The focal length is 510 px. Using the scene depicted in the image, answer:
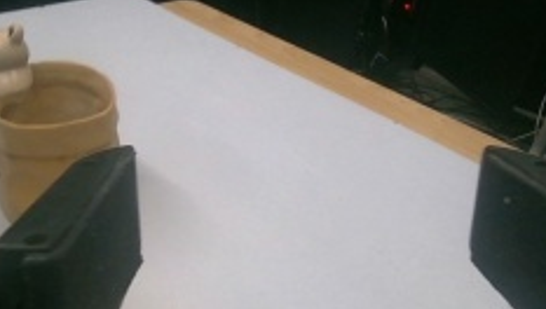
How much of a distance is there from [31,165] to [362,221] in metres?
0.208

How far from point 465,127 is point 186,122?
28.4 cm

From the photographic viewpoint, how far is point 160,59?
1.654 feet

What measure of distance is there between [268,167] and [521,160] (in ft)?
0.966

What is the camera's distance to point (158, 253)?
292 millimetres

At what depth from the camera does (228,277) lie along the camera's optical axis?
0.286 m

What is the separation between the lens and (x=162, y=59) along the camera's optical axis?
50.5cm

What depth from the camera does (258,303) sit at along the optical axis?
0.275 meters

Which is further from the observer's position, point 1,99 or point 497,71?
point 497,71

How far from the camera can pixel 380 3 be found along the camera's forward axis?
6.460ft

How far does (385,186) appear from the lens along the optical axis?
1.254 feet

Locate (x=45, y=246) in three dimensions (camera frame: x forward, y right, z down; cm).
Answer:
(6.5, -2.9, 1.2)

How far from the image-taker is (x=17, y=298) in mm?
65

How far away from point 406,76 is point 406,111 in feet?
5.894

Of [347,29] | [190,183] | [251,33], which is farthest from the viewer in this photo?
[347,29]

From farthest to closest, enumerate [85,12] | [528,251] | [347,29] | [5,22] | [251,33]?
[347,29] > [251,33] > [85,12] > [5,22] > [528,251]

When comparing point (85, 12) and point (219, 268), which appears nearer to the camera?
point (219, 268)

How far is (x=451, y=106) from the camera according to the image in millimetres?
2017

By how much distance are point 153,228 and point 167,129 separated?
11.4 cm

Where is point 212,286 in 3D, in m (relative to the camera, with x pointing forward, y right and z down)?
(0.279, -0.034, 0.072)

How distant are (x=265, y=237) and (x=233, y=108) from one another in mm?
160

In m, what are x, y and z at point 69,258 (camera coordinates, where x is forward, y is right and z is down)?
(0.066, -0.027, 0.014)
